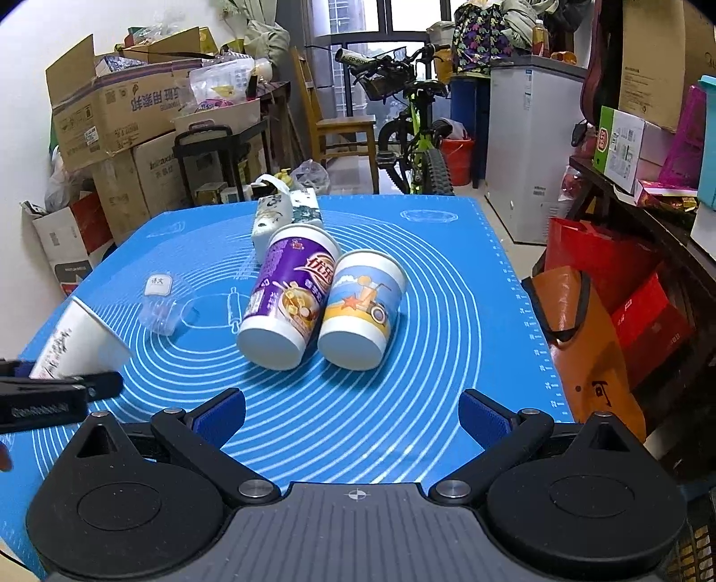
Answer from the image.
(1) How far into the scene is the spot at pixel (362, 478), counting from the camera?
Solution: Approx. 191mm.
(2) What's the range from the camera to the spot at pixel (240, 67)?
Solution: Approx. 676mm.
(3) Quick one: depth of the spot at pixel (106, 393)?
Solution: Approx. 148mm.
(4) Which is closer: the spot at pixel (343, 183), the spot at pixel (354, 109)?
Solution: The spot at pixel (343, 183).
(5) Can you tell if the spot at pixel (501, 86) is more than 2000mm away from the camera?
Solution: No.
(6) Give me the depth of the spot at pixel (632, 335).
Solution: Approx. 561mm.
